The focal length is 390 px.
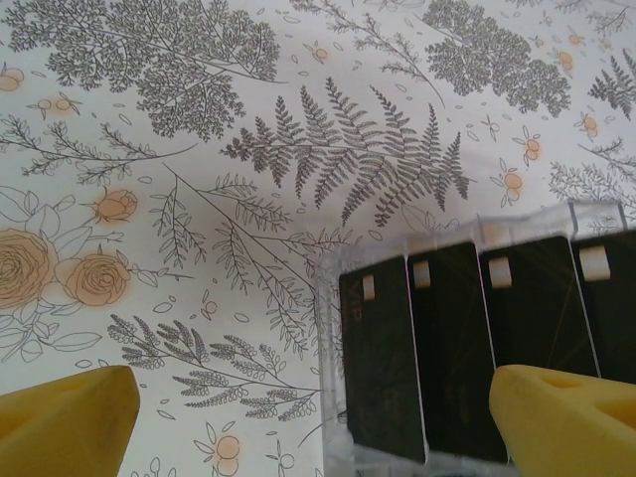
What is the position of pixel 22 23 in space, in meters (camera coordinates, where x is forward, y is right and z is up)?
(0.221, -0.172, 0.124)

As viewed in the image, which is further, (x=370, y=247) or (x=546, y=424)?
(x=370, y=247)

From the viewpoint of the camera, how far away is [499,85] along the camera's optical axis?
0.937 feet

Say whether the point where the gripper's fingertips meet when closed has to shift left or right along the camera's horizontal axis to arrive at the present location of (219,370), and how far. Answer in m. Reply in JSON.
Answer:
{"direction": "left", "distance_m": 0.053}

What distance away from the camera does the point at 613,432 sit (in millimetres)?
64

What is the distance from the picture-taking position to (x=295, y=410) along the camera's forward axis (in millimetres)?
195

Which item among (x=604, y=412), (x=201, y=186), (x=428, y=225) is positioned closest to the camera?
(x=604, y=412)

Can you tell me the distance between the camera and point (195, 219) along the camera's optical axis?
0.692 feet

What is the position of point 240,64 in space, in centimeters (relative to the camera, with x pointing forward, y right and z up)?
(24.4, -5.1, 11.1)

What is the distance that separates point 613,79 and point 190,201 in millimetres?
346

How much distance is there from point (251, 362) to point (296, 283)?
0.154ft

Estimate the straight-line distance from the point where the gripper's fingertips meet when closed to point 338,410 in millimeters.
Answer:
118

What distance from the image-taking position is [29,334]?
179 mm

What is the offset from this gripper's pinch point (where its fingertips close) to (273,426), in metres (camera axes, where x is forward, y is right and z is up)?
(0.097, -0.025, -0.059)

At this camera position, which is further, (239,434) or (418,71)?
(418,71)

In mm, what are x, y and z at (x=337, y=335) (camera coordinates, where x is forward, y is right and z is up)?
(209, 9, -52)

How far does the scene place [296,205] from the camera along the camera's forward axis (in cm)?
22.6

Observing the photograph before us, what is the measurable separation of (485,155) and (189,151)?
0.193 meters

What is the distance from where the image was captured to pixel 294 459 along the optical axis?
0.618 feet

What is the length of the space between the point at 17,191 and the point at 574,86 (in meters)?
0.383

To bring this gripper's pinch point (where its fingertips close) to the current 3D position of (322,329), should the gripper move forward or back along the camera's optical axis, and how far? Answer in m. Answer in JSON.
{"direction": "forward", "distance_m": 0.115}

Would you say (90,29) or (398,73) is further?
(398,73)

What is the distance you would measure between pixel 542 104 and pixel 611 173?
2.85 inches

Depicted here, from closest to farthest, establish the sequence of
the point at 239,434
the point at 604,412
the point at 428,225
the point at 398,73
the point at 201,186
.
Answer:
1. the point at 604,412
2. the point at 239,434
3. the point at 201,186
4. the point at 428,225
5. the point at 398,73

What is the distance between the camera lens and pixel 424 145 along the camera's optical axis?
25.6 cm

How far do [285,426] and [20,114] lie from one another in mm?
216

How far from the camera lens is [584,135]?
0.952 feet
